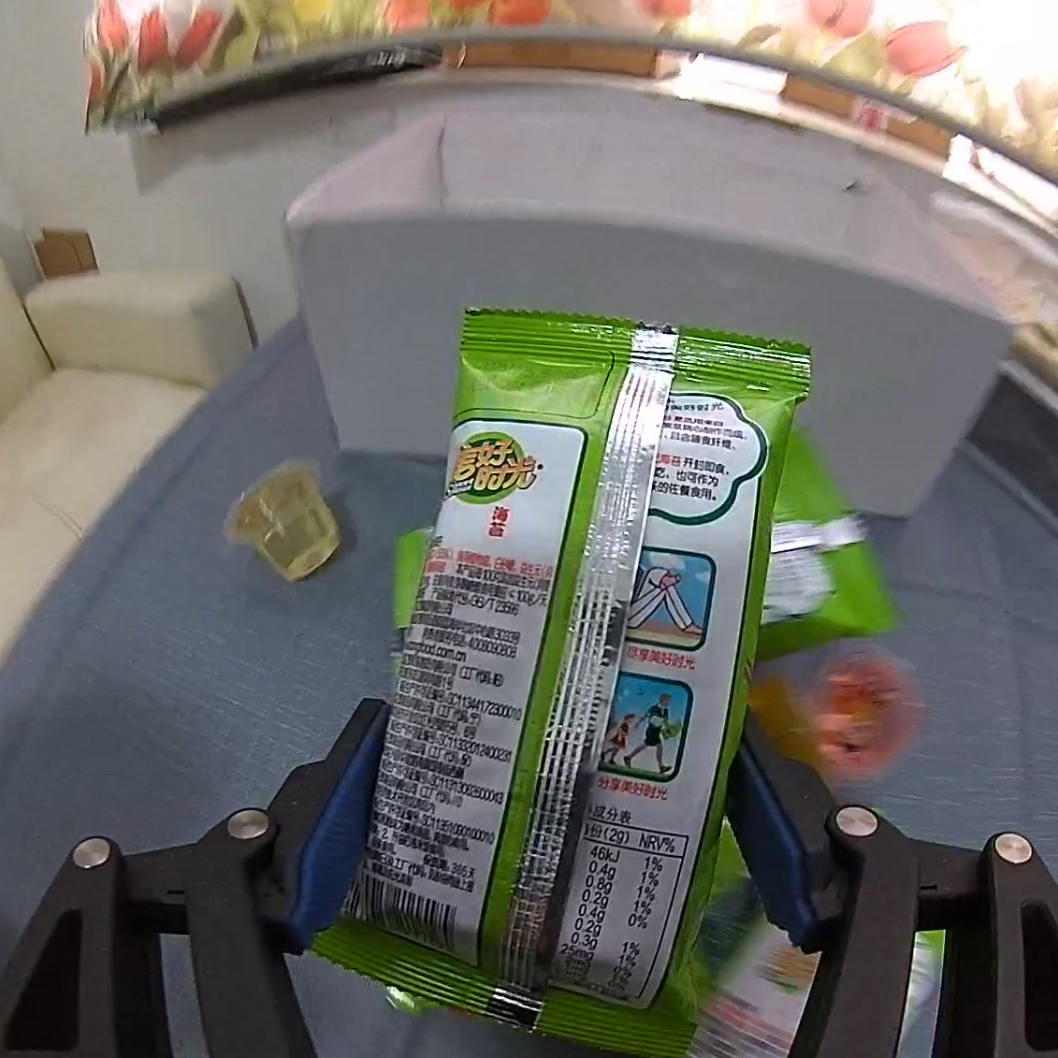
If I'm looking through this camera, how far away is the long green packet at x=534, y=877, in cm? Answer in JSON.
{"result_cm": 8.4}
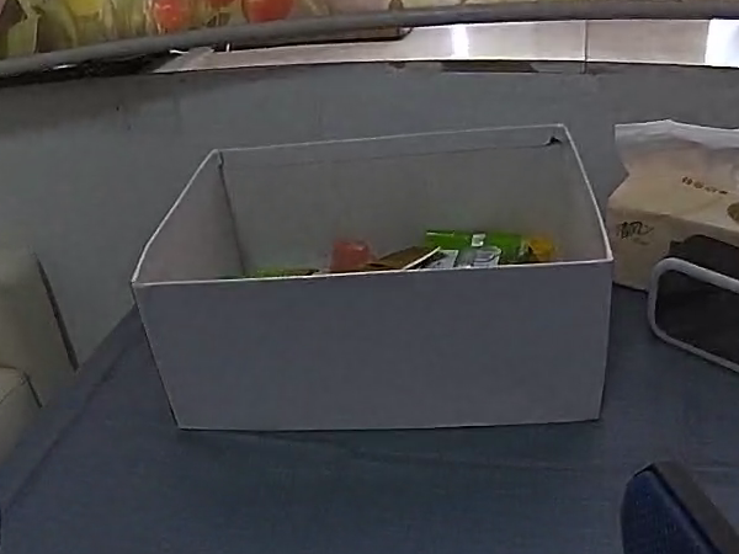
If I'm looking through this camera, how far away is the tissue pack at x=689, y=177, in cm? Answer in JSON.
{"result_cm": 51.8}
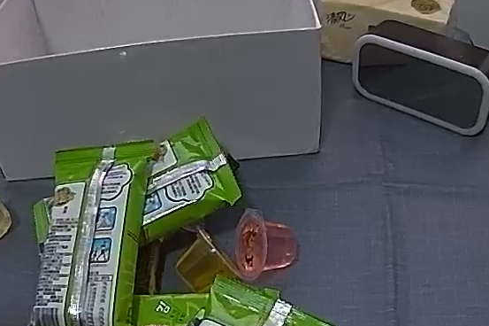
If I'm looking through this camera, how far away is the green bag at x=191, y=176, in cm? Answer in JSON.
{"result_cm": 37.0}
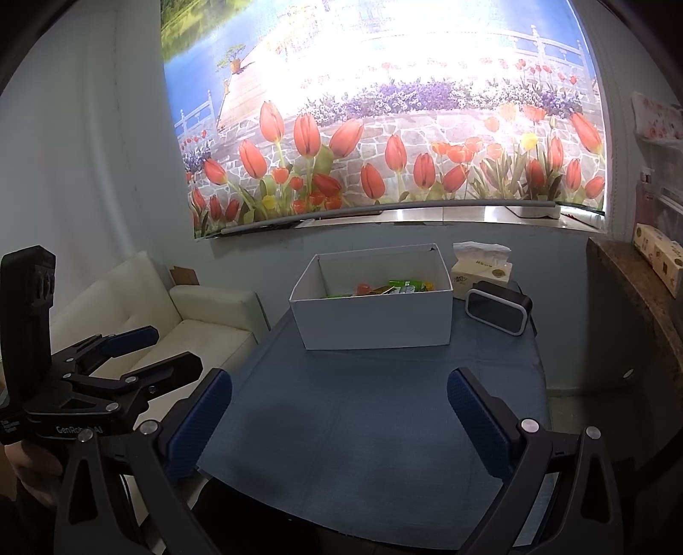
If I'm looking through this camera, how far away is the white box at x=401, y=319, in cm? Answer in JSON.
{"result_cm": 44.0}
